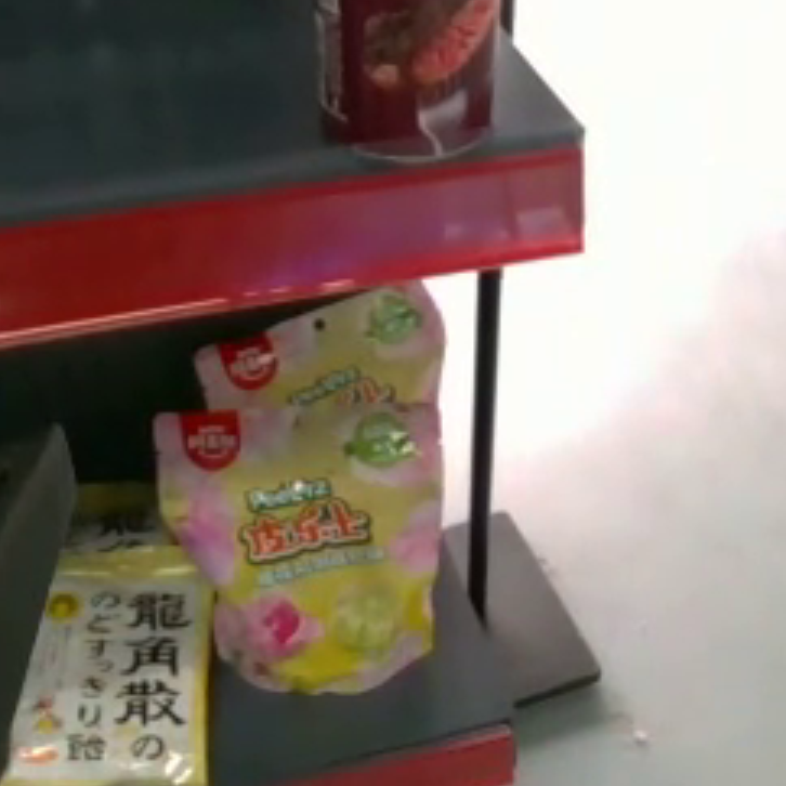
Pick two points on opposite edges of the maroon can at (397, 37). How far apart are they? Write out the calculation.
Actual size ~ 5.9 cm
Edge pixels: (323, 37), (495, 37)
Size in the image = 495 - 323 = 172 px
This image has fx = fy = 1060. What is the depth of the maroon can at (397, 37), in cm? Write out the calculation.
Depth = focal length * actual size / size in the image = 1060 * 5.9 / 172 = 36.4 cm
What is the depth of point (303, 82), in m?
0.434
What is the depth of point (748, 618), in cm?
149.5
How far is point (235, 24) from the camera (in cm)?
48.5
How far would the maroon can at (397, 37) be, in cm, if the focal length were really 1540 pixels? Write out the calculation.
Depth = focal length * actual size / size in the image = 1540 * 5.9 / 172 = 52.8 cm
